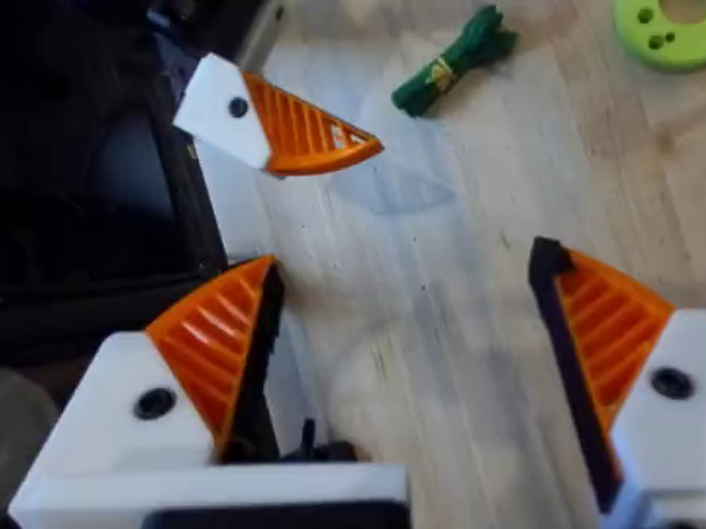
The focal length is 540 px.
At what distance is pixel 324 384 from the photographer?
1.533 feet

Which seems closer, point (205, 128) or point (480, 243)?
point (205, 128)

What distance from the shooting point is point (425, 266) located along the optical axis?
0.434 m

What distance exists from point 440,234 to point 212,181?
21.8 cm

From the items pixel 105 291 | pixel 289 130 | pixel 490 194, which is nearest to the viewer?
pixel 289 130

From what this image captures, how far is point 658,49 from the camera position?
354mm

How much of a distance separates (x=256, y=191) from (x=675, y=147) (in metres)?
0.339

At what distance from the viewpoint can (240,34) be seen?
29.7cm

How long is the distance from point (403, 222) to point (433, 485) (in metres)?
0.215

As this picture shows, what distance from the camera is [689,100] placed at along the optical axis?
363 millimetres

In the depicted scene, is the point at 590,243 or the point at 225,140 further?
the point at 590,243

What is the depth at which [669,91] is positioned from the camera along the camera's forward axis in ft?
1.205

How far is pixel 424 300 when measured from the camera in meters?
0.435

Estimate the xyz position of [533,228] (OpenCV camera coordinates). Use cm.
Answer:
(13.8, -2.8, 40.3)

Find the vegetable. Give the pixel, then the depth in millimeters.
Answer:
(455, 59), 393 millimeters

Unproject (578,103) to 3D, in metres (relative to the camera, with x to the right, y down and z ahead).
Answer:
(0.169, -0.121, 0.389)

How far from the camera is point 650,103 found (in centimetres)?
37.2

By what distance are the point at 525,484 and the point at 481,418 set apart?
0.059 metres
